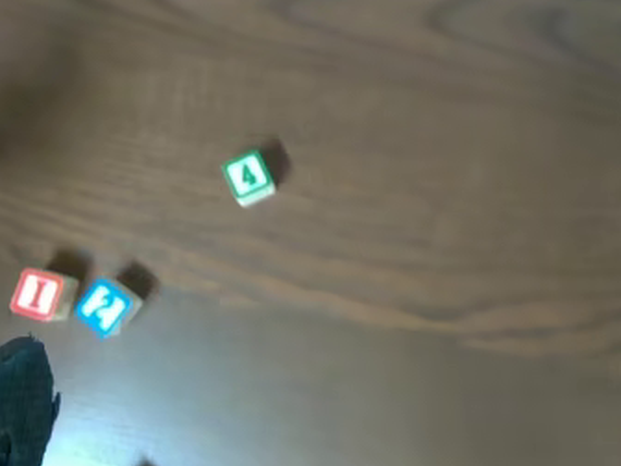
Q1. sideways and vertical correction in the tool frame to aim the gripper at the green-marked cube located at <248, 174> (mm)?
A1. 66 mm to the left, then 121 mm down

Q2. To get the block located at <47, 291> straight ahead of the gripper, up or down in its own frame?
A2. down

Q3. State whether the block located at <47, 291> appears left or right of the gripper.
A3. left

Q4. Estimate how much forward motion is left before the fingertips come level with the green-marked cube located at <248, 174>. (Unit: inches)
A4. roughly 12.9 in

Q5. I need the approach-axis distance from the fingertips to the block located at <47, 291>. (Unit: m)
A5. roughly 0.273 m

